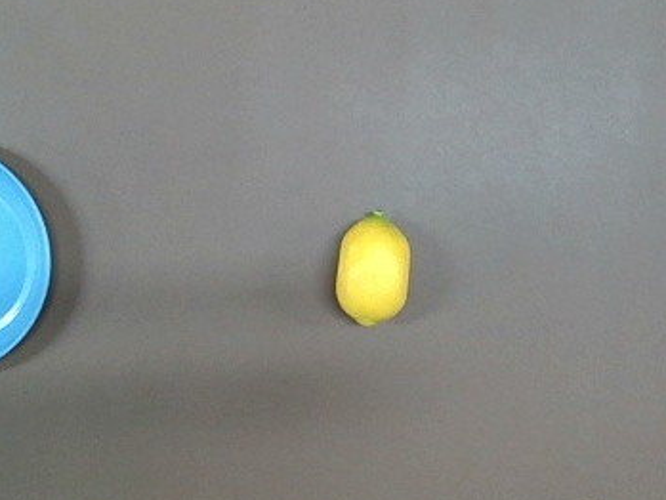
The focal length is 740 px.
the lemon real width:
5.6cm
the lemon overall length:
9.0cm
the lemon range from camera:
57.5cm
